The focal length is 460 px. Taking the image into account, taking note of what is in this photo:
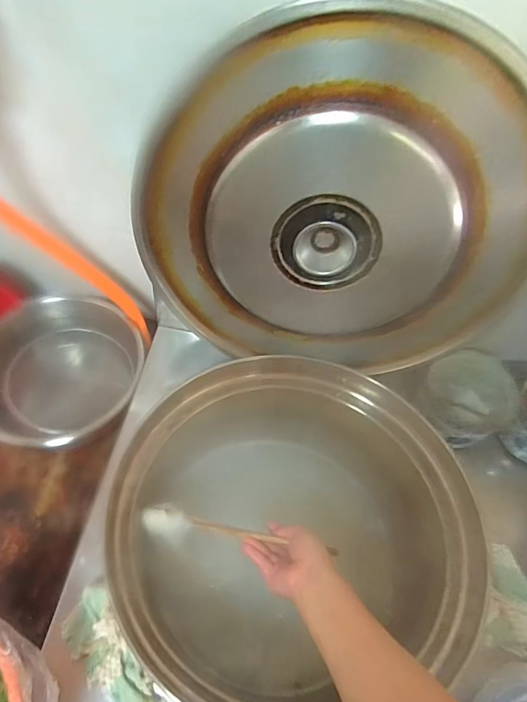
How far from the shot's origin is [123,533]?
547 mm

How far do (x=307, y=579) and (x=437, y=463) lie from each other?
23.2cm

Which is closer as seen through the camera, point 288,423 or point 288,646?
point 288,646

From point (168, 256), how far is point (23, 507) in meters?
0.48

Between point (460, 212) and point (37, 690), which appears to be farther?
point (460, 212)

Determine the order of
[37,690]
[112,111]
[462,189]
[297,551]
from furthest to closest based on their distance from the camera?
[112,111]
[297,551]
[462,189]
[37,690]

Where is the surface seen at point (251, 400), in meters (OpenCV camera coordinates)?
(-0.024, 0.093, 0.817)

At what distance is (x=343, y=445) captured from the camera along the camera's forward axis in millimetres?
783

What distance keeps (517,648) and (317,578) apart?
25.4cm

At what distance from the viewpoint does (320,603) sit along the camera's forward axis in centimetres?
49.9

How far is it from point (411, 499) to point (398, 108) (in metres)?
0.54

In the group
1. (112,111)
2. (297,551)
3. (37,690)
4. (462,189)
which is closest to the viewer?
(37,690)

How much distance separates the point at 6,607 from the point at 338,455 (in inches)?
22.15

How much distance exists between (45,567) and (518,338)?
811 millimetres

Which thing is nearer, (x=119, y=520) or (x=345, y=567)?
(x=119, y=520)

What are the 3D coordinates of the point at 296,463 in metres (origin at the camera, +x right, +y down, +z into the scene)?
(0.054, 0.201, 0.802)

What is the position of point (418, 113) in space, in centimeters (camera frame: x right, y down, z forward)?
(13.9, -21.4, 46.5)

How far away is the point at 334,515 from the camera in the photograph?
774mm

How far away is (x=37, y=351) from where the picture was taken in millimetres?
763

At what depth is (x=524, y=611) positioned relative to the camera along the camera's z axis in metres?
0.56

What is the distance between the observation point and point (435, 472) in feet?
2.07

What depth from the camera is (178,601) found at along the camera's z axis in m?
0.72

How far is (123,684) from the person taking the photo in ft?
1.54
